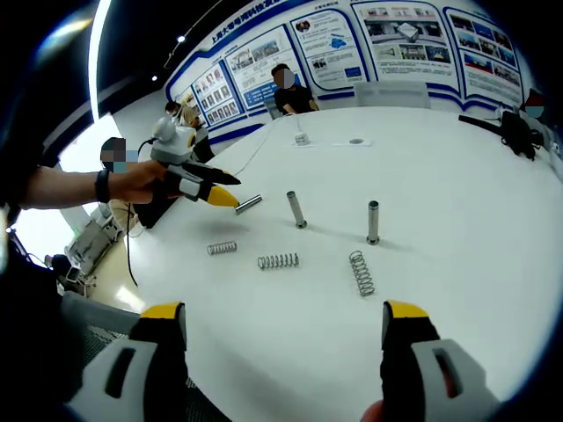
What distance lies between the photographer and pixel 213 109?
293.2cm

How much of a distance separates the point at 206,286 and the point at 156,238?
0.300 meters

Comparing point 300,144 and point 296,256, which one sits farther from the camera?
point 300,144

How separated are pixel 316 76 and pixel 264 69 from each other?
0.777 meters

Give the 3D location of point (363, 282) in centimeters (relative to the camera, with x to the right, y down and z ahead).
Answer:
(8.3, 6.8, 17.5)

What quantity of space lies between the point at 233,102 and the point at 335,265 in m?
3.264

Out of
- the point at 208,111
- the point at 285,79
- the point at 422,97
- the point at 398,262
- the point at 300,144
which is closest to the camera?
the point at 398,262

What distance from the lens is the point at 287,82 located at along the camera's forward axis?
150.3cm

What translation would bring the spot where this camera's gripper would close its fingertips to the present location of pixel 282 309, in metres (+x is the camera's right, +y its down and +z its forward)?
(-0.006, 0.036, 0.058)

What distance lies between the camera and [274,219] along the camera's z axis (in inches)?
12.14

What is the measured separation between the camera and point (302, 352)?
0.140m

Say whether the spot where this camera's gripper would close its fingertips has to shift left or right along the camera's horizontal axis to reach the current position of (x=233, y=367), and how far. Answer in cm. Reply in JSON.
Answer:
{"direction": "left", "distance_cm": 5.7}

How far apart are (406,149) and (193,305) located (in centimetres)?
53.1

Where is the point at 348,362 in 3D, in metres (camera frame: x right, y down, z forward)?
(0.056, 0.127, 0.118)

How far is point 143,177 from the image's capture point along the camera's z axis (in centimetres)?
22.7

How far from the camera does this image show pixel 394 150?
0.363 metres

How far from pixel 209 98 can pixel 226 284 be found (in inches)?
146.42

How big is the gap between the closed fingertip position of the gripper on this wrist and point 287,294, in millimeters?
75

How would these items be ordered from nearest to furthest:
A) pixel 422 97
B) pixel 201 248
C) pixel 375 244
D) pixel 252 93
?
pixel 375 244, pixel 201 248, pixel 422 97, pixel 252 93

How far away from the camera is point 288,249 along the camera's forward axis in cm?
24.7

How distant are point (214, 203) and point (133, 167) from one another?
15.9 cm

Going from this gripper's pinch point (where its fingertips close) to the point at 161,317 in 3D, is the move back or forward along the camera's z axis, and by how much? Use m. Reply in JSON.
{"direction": "back", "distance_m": 0.059}

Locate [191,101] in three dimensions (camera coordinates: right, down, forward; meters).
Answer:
(-2.029, -2.527, 3.055)

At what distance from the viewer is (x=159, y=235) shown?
42.2 centimetres

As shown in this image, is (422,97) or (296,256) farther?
(422,97)

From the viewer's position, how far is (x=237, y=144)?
2.880ft
